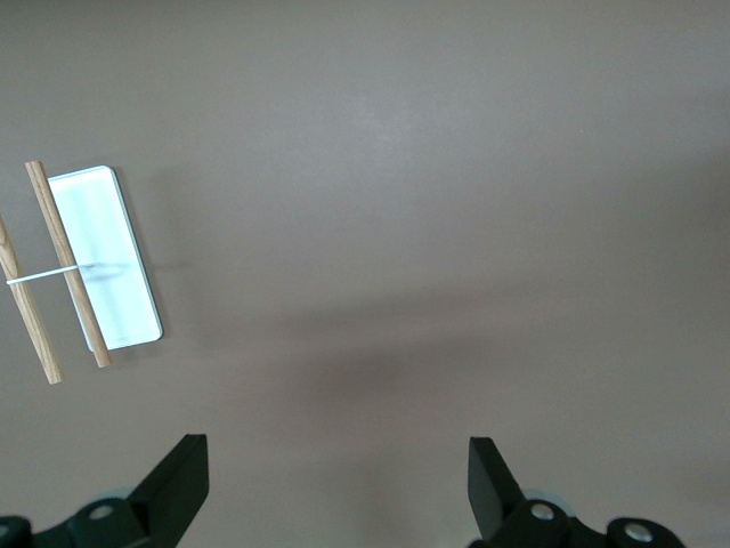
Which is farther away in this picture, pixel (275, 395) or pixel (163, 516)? pixel (275, 395)
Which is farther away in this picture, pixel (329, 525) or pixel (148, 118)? pixel (329, 525)
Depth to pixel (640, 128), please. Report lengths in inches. 21.4
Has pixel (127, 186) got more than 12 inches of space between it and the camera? yes
